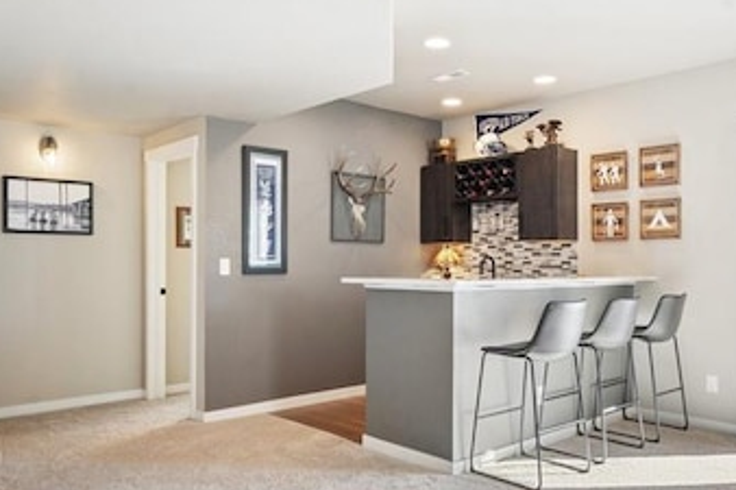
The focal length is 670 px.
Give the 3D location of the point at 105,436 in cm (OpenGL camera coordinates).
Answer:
(-175, -129, -456)

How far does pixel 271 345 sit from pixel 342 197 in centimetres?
144

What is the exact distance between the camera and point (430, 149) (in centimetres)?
660

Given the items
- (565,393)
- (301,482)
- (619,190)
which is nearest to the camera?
(301,482)

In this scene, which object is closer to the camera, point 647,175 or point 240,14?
point 240,14

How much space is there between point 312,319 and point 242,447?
1593 mm

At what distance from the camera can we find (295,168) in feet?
18.3

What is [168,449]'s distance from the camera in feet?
13.8

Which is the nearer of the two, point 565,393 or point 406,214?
point 565,393

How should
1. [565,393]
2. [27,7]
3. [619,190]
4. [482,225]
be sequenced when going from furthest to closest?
[482,225]
[619,190]
[565,393]
[27,7]

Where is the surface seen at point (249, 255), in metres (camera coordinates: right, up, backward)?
(-0.91, -0.09, -5.27)

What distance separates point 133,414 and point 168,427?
593mm

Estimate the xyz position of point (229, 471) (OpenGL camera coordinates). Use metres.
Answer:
(-0.76, -1.27, -3.74)

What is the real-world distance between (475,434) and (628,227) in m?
2.30

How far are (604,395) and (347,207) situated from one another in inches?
104

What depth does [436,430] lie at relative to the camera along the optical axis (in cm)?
379

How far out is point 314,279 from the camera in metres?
5.69

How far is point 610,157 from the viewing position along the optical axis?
5232 mm

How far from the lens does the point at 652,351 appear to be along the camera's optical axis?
4906 mm

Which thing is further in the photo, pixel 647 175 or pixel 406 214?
pixel 406 214

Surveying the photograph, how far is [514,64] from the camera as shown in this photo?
15.4 feet

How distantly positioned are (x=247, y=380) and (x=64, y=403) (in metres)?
1.54

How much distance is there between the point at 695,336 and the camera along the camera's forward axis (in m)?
4.72
